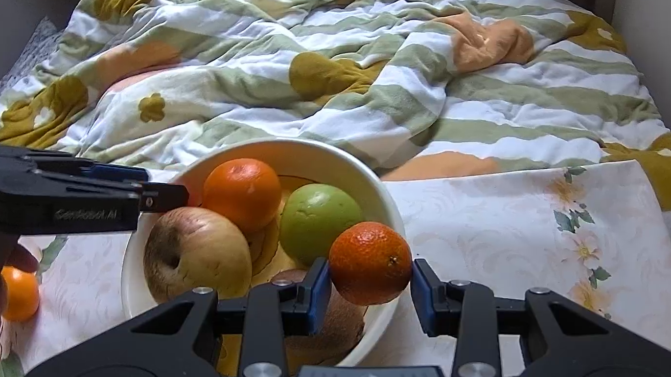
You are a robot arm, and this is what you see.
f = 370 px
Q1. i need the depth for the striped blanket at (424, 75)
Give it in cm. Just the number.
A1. 59.6

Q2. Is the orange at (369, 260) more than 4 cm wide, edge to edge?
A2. No.

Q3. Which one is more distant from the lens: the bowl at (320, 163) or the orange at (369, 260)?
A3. bowl

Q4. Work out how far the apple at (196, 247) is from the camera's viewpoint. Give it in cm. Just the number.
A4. 17.9

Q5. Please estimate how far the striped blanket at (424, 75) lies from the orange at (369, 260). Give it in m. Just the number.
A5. 0.524

